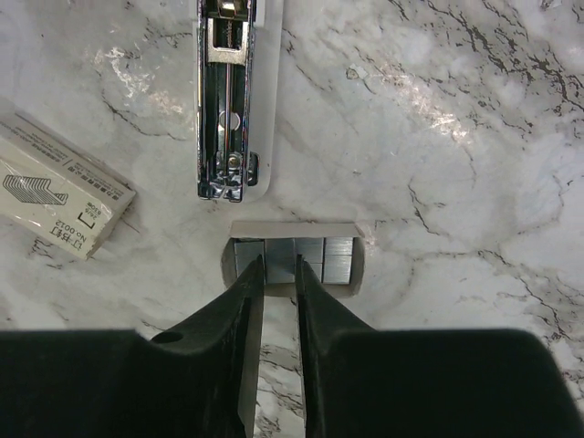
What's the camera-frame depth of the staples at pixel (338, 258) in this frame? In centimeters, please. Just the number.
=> 16.1
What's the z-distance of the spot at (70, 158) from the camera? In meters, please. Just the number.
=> 0.139
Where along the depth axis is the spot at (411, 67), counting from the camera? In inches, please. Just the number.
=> 5.1
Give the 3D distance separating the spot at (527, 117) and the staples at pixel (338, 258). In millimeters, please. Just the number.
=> 94
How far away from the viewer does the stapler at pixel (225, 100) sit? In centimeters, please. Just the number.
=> 11.1
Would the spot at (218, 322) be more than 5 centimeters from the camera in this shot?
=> Yes.
